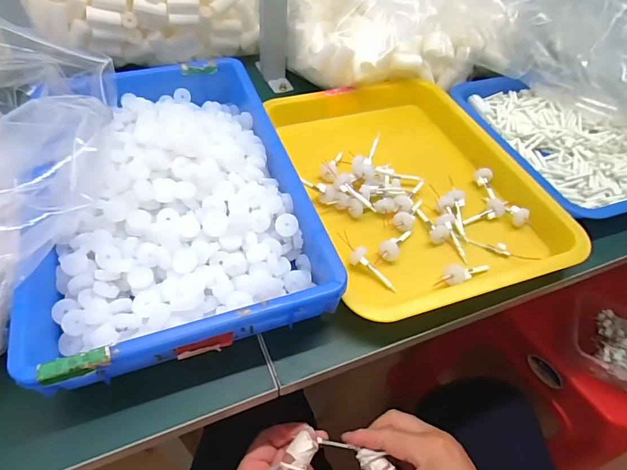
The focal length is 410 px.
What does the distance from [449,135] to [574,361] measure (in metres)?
0.389

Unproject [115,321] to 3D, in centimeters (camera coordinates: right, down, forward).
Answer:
(-15.6, 6.8, 31.7)

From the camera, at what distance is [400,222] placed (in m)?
0.437

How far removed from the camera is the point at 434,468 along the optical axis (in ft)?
1.079

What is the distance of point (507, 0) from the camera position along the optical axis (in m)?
0.510

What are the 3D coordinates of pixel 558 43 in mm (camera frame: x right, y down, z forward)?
(316, -249, 553)

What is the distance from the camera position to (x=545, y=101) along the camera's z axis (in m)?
0.587

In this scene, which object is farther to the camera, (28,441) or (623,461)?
(623,461)

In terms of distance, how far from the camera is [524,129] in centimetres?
54.3

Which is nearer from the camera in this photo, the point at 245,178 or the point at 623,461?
the point at 245,178

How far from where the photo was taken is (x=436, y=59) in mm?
568

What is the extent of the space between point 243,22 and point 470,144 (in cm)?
35.2

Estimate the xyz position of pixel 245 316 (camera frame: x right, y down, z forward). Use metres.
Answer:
(-0.051, 0.060, 0.305)

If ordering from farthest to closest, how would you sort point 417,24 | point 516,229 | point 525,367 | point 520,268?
point 525,367
point 417,24
point 516,229
point 520,268

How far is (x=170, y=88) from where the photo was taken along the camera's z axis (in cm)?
51.2

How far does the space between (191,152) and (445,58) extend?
37.2cm

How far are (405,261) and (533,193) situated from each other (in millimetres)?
165

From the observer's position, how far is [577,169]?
0.509 metres

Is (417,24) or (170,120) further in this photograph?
(417,24)

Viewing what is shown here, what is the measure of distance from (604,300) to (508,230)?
0.312 metres

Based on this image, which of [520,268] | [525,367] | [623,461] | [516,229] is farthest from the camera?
[623,461]

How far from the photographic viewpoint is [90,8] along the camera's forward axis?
1.603ft

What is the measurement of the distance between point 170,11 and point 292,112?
0.673 feet
